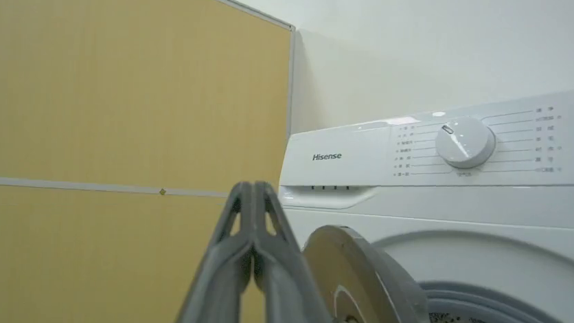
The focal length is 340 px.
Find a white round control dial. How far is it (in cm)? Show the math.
Pixel: (465, 141)
Opposite edges: (442, 125), (487, 160)
Size in the image = √((487 - 442)² + (160 - 125)²) = 57 px
Real size ≈ 6.0 cm
Distance from the camera = focal length · real size / size in the image = 340 · 6.0 / 57 = 35.8 cm
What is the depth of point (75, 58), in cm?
71.3
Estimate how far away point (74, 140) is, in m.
0.72
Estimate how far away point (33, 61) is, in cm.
66.9
